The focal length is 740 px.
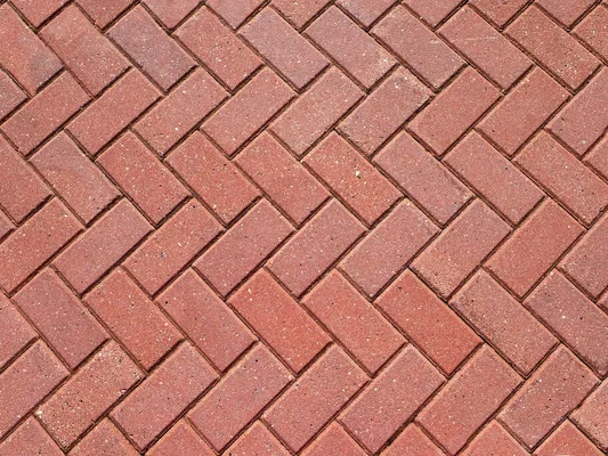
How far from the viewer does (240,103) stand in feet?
9.12

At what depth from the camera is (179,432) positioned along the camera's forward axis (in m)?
2.43

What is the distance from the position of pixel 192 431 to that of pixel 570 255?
144cm

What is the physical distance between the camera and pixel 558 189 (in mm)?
2688

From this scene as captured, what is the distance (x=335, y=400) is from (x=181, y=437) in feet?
1.71

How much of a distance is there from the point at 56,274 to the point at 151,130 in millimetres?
626

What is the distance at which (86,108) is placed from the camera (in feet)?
9.09

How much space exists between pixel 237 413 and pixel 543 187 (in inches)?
53.1

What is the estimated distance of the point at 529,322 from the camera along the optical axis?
2549mm

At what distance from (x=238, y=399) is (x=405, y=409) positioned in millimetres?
553

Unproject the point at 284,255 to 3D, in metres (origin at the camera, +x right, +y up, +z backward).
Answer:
(-0.07, -0.10, -2.61)

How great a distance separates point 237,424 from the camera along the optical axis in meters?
2.44

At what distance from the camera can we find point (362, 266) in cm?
260

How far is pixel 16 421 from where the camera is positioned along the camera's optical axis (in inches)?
95.8

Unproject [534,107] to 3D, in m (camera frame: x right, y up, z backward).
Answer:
(0.86, 0.45, -2.78)

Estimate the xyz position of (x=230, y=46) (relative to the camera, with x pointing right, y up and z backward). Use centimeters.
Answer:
(-28, 70, -285)

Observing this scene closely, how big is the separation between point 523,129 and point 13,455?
211cm

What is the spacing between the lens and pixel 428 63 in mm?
2830
